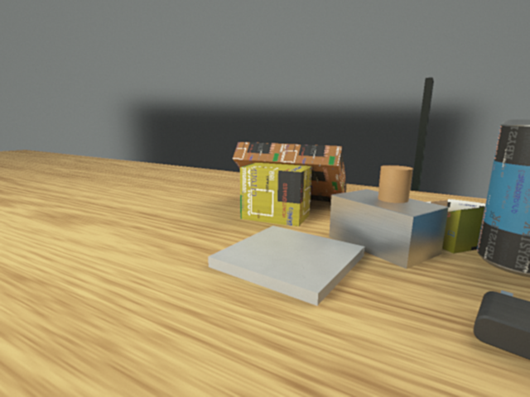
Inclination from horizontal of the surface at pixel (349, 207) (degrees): 90°
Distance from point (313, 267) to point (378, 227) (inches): 3.1 inches
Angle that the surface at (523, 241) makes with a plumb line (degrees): 0°
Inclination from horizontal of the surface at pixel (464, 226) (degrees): 90°
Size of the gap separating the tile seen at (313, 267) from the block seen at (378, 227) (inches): 0.3 inches
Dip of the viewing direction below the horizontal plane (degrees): 14°
